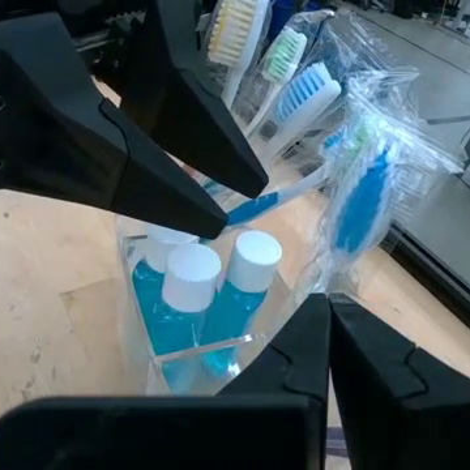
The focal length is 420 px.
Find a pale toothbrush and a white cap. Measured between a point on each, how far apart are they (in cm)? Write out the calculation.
Pale toothbrush: pixel (240, 47), depth ≈ 15.2 cm
White cap: pixel (195, 266), depth ≈ 16.7 cm
Gap in the image plane ≈ 8.3 cm
Depth gap = 16.7 - 15.2 = 1.5 cm
Distance = √(gap in the image plane² + depth gap²) = √(8.3² + 1.5²) = 8.4 cm
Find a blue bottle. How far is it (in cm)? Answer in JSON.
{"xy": [259, 252], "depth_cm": 18.0}
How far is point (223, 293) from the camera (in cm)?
18.2
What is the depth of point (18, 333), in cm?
23.1
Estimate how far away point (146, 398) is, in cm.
3.5
